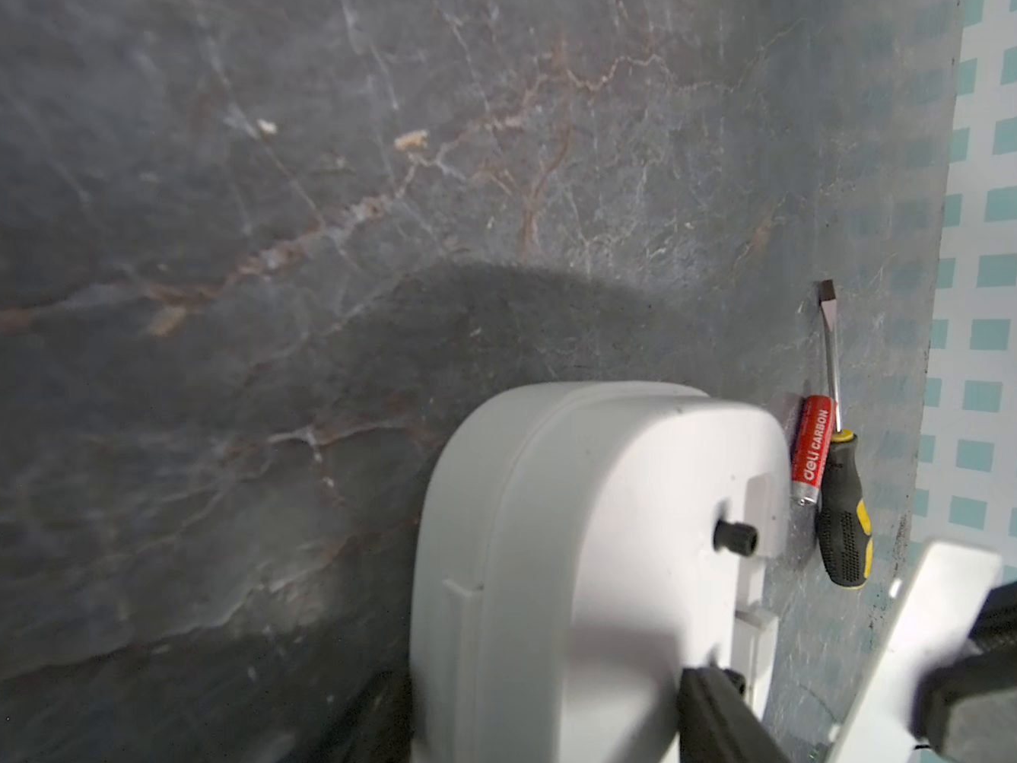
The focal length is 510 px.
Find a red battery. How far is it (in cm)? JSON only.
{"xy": [818, 414], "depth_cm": 24.1}
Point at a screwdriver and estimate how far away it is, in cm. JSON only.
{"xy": [843, 525], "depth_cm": 27.1}
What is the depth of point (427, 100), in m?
0.09
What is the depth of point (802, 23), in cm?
20.1
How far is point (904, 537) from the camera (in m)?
0.51
